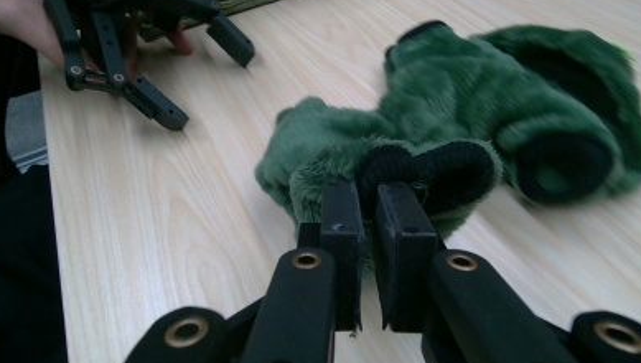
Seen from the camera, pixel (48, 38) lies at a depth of 24.1 cm.
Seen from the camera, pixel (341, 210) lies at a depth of 8.3 cm.
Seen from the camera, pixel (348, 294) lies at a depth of 7.6 cm.
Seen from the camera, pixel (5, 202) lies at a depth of 31.7 cm.
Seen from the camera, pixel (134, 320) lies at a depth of 18.1 cm.
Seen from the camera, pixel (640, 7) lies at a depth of 31.3 cm.
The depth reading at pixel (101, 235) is 21.3 cm.
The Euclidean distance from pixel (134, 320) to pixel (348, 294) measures 15.2 cm.
